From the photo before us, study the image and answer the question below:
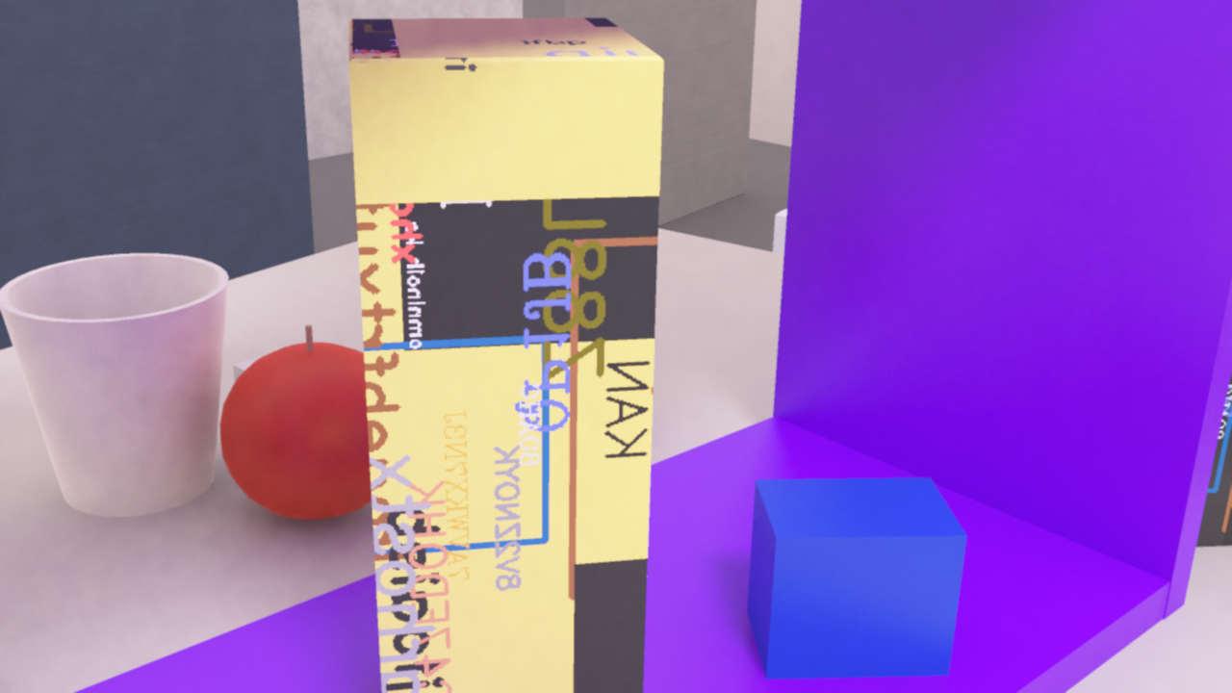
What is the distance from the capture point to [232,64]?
238.1cm

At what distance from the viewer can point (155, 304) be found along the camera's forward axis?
54.8 cm

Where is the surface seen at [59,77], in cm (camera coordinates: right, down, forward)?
(-89.3, -43.1, 210.9)

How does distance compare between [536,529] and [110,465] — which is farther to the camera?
[110,465]

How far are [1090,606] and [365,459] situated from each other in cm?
25.9

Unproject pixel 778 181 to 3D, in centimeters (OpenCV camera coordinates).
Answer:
(49.7, -50.6, 403.1)

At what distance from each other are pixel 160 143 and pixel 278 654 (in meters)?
2.062

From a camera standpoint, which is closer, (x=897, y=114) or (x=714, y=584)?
(x=714, y=584)

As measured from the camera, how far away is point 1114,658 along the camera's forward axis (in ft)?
1.425

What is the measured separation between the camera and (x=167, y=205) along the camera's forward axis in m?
2.334

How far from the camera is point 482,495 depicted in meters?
0.305

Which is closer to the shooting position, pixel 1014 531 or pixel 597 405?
pixel 597 405

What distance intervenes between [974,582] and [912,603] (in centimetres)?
7.0

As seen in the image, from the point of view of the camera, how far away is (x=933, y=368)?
1.659ft

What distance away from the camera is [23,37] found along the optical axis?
6.708ft

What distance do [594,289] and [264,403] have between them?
22.7cm

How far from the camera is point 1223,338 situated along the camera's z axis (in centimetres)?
42.2
